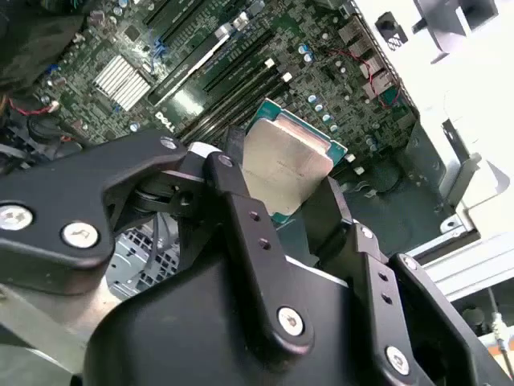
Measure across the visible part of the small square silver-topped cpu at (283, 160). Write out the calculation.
Real span ≈ 4.3 cm
Edges: (246, 129), (315, 187)
Span in pixels = √((315 - 246)² + (187 - 129)²) = 90 px
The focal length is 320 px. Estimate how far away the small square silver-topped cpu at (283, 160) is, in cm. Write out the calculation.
Depth = focal length · real span / span in pixels = 320 · 4.3 / 90 = 15.3 cm
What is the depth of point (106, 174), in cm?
7.8
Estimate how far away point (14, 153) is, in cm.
28.9
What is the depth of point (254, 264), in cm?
7.0
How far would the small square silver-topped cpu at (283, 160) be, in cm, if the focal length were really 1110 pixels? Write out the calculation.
Depth = focal length · real span / span in pixels = 1110 · 4.3 / 90 = 53.0 cm
